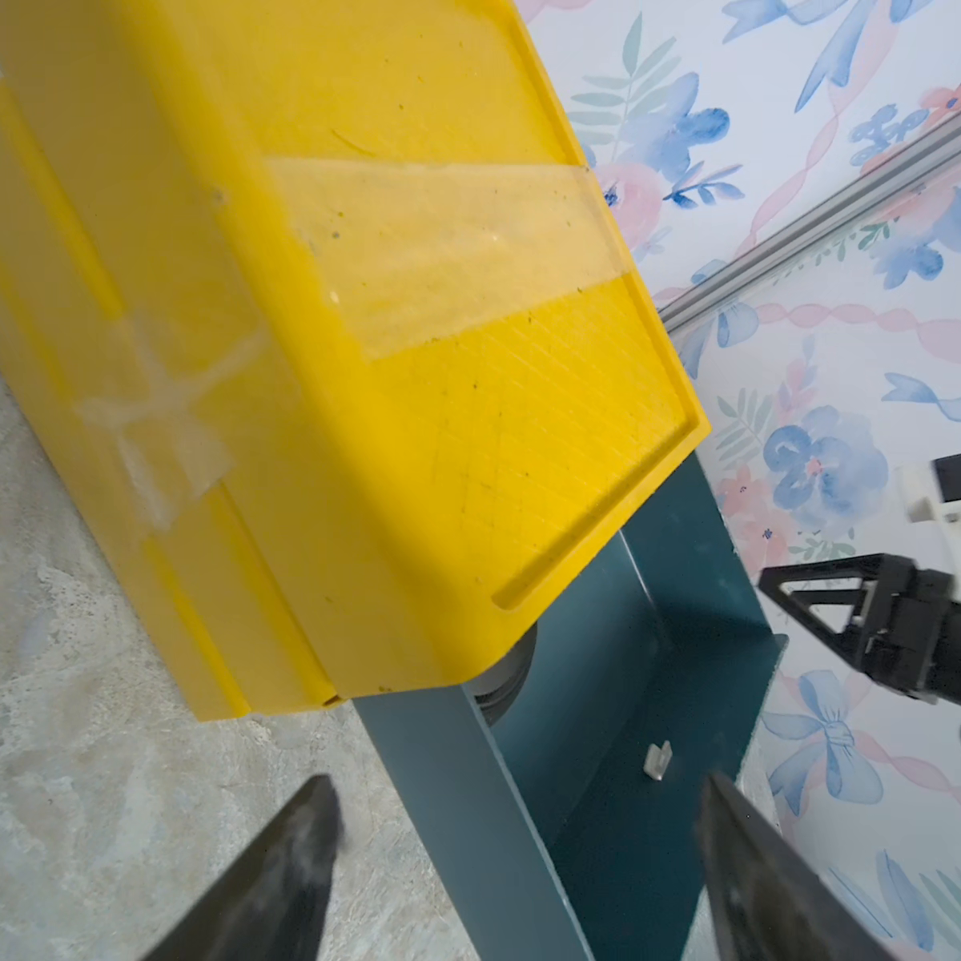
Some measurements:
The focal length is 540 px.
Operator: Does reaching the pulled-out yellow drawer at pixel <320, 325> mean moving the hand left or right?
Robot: left
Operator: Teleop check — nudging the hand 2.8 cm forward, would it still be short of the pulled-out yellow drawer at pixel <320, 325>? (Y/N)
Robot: Y.
